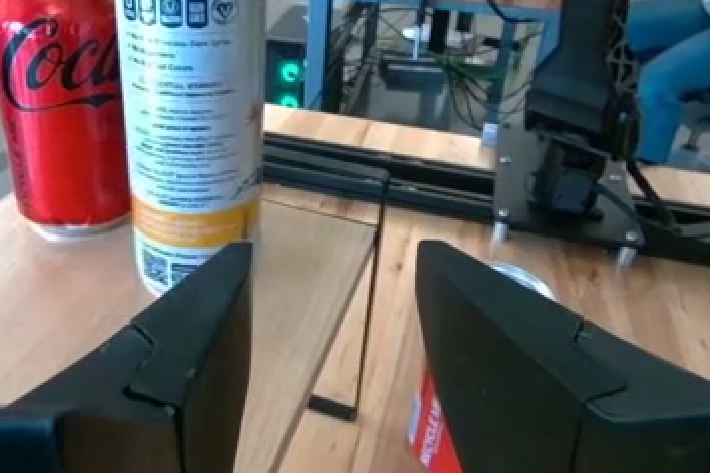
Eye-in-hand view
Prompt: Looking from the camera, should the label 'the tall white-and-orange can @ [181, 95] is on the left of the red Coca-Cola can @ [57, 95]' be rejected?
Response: yes

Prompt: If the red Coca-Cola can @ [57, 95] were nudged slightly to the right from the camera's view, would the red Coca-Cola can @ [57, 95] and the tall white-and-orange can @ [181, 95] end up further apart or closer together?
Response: closer together

